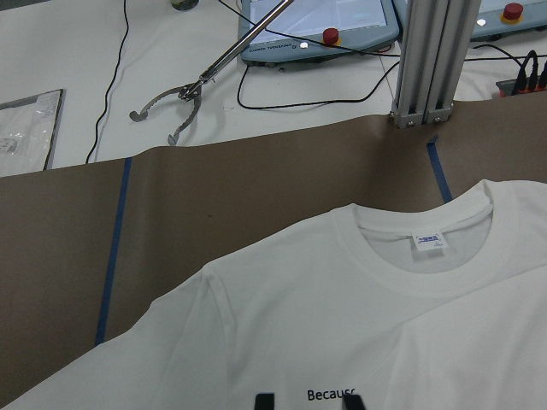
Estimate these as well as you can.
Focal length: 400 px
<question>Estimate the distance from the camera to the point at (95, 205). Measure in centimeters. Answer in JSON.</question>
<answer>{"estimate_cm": 53}</answer>
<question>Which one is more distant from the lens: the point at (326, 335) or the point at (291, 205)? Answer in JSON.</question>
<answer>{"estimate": "point at (291, 205)"}</answer>
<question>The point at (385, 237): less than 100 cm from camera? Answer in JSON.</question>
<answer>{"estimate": true}</answer>
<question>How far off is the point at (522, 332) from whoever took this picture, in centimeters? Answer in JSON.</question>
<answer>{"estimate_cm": 36}</answer>
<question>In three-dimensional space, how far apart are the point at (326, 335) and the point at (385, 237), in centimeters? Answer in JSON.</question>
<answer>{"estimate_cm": 12}</answer>
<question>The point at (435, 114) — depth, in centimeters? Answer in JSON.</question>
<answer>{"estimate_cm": 48}</answer>
